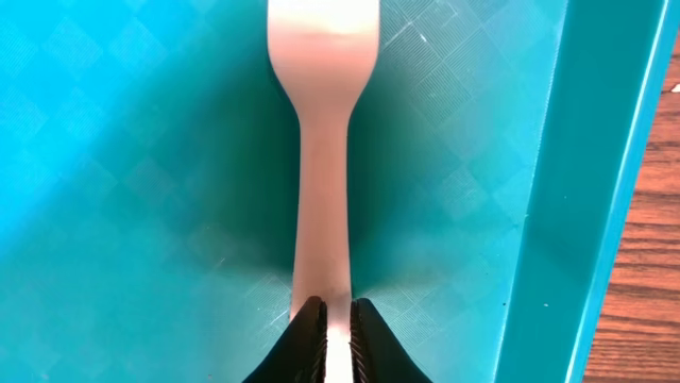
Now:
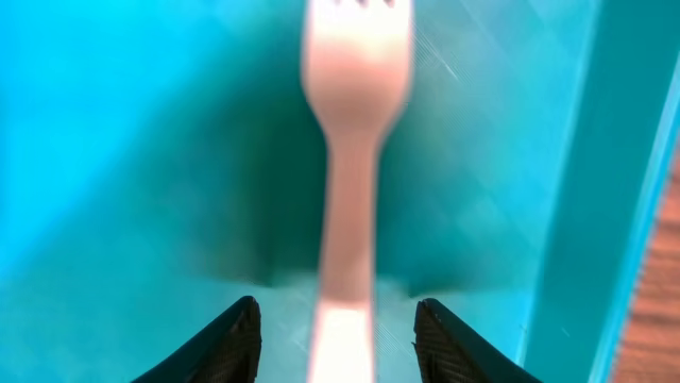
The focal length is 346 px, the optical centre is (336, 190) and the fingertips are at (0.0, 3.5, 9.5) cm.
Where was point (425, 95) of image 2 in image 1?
[400, 65]
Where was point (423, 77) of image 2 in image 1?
[397, 45]
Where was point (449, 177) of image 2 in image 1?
[426, 149]
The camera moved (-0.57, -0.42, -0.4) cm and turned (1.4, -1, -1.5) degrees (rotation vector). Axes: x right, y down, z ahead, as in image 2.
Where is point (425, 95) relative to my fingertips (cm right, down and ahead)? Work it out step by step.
In image 1: (400, 65)
Lens distortion: small
With the camera's turn undone = (400, 65) rotated by (-1.4, 1, 1.5) degrees = (409, 76)
Disparity in y = 76 - 95 = -19 px
Pixels from centre = 76 - 190 = -114 px
Depth = (focal length · move down - pixels from centre · move ahead) / disparity = (346 · (-0.42) - (-114) · (-0.4)) / (-19) = (-145.32 - 45.6) / (-19) = -190.92 / (-19) = 10.0 cm
Right of the camera = (x - centre x) · depth / focal length = (425 - 336) · 10.0 / 346 = 2.6 cm
Down from the camera = (y - centre y) · depth / focal length = (95 - 190) · 10.0 / 346 = -2.7 cm
From the fingertips = (right, down, depth) - fingertips = (2.6, -2.7, 10.0) - (0.0, 3.5, 9.5) = (2.6, -6.2, 0.5) cm
Between the fingers? no
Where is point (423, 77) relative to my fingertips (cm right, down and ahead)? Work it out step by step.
In image 1: (397, 45)
Lens distortion: small
With the camera's turn undone = (397, 45) rotated by (-1.4, 1, 1.5) degrees = (406, 56)
Disparity in y = 56 - 77 = -21 px
Pixels from centre = 56 - 190 = -134 px
Depth = (focal length · move down - pixels from centre · move ahead) / disparity = (346 · (-0.42) - (-134) · (-0.4)) / (-21) = (-145.32 - 53.6) / (-21) = -198.92 / (-21) = 9.5 cm
Right of the camera = (x - centre x) · depth / focal length = (423 - 336) · 9.5 / 346 = 2.4 cm
Down from the camera = (y - centre y) · depth / focal length = (77 - 190) · 9.5 / 346 = -3.1 cm
From the fingertips = (right, down, depth) - fingertips = (2.4, -3.1, 9.5) - (0.0, 3.5, 9.5) = (2.4, -6.6, 0.0) cm
Between the fingers? no
